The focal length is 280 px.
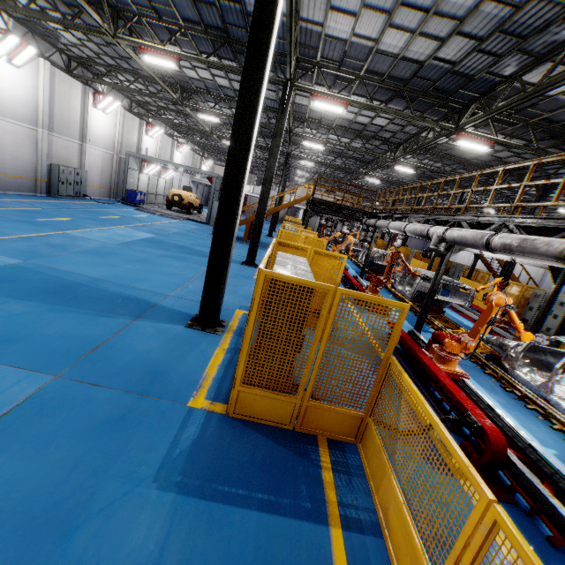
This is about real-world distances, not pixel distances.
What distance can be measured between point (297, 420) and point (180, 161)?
4301cm

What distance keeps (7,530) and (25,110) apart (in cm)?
2271

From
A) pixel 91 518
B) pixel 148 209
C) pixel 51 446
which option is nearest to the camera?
pixel 91 518

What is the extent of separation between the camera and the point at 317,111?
57.3 feet

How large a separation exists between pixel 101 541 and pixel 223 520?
1.05 m

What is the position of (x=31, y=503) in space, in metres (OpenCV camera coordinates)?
(-2.26, 1.99, 2.54)

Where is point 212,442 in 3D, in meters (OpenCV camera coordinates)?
(-0.90, 2.05, 3.62)

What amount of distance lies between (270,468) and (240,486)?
0.45 m

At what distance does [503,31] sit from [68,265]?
46.1ft

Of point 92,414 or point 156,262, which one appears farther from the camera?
point 156,262

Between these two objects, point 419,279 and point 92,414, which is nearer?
point 92,414

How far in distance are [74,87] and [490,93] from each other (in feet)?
81.4

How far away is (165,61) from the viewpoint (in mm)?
11805

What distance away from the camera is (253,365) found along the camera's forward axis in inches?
155

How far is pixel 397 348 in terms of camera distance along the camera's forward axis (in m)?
8.23

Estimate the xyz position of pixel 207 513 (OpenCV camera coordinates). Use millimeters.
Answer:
(-753, 2302, 2816)

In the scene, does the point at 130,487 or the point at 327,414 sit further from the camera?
the point at 327,414

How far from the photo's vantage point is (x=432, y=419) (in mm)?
2701

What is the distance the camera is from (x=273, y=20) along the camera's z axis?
506 cm

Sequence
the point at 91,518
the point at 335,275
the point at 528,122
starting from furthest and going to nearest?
the point at 528,122 > the point at 335,275 > the point at 91,518

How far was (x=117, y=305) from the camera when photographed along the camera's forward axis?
6.61m

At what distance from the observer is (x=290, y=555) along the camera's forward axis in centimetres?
264

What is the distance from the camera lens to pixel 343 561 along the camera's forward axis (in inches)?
107
